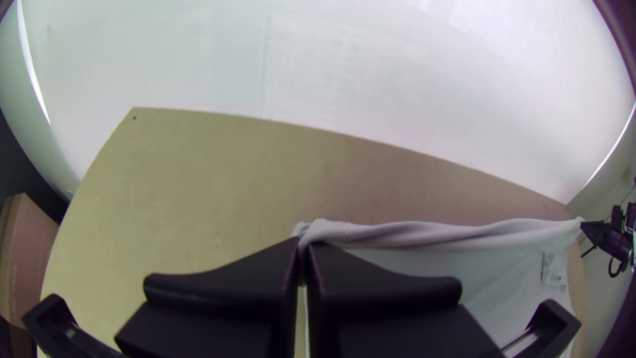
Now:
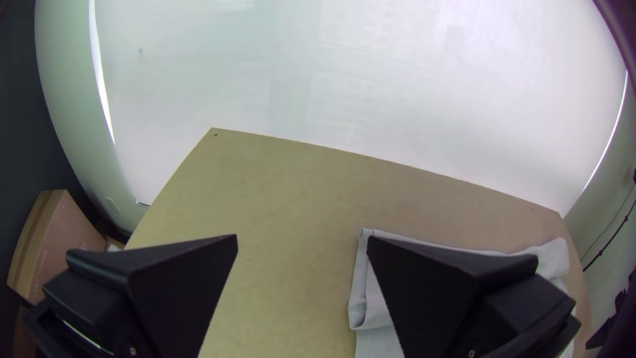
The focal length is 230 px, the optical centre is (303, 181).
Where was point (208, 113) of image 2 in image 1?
[130, 88]
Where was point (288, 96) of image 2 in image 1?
[226, 49]
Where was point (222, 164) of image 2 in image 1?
[132, 167]
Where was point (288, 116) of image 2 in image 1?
[229, 79]
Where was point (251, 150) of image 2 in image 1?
[173, 137]
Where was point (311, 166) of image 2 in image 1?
[258, 160]
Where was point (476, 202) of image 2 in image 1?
[495, 204]
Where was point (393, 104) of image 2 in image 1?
[394, 57]
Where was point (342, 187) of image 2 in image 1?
[307, 198]
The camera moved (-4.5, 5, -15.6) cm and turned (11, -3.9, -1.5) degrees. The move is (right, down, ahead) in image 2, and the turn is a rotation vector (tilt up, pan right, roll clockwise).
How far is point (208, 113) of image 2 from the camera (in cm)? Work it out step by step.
In image 1: (130, 88)
Lens distortion: too large to triangulate
Depth ≈ 47.2 cm
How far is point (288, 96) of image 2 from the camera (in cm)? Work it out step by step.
In image 1: (226, 49)
Lens distortion: too large to triangulate
Depth ≈ 42.9 cm
